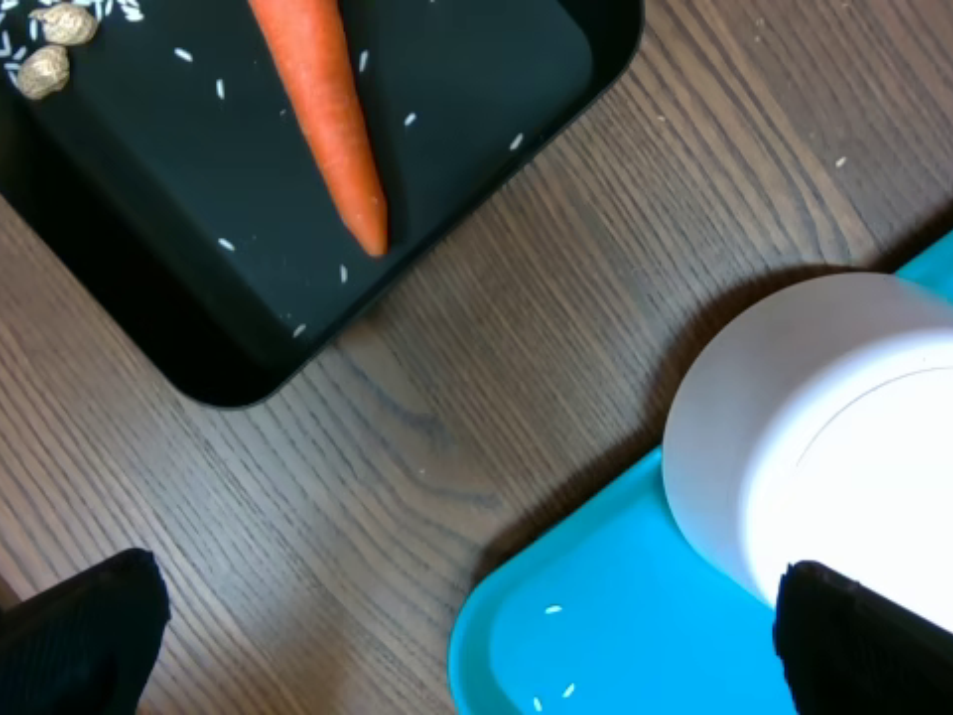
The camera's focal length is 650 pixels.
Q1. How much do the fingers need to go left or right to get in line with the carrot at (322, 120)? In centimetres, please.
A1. Left: 4.8 cm.

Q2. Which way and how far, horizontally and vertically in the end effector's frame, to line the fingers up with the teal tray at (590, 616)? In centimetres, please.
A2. Right: 4.5 cm, down: 12.4 cm.

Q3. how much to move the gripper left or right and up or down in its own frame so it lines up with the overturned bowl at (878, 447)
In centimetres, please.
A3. Right: 10.7 cm, down: 2.2 cm.

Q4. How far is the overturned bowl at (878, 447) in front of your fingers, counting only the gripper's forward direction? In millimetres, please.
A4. Around 70 mm.

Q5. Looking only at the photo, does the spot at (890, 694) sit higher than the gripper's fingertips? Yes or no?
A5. No.

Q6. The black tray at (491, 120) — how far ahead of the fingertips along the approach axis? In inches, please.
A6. Around 6.5 in.

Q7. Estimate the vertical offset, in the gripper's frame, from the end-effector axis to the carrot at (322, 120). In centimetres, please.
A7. Up: 5.0 cm.

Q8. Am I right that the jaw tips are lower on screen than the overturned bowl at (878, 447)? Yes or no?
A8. Yes.

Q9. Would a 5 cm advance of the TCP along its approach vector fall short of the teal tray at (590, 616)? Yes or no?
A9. Yes.

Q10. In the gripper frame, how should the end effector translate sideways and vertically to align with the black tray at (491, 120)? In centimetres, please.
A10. Right: 0.7 cm, up: 4.8 cm.

